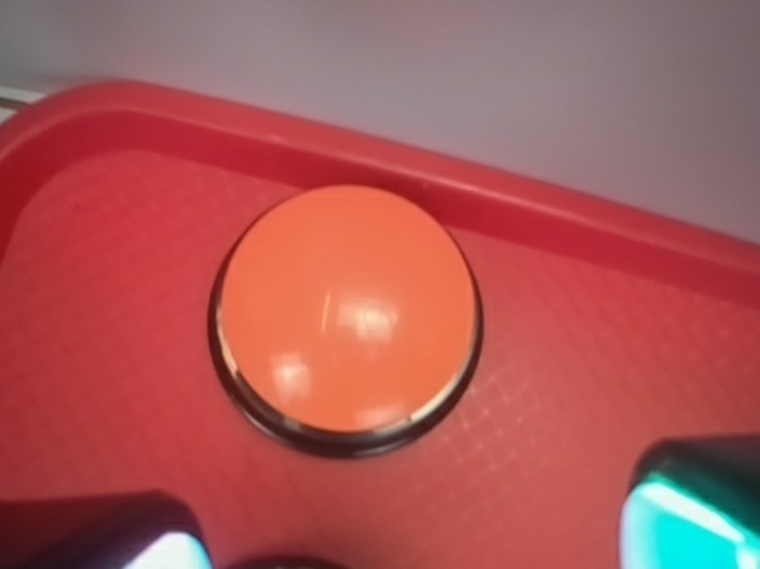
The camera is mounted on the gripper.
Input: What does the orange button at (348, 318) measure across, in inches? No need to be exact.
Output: Around 3 in across.
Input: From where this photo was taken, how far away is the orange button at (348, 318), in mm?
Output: Somewhere near 154 mm.
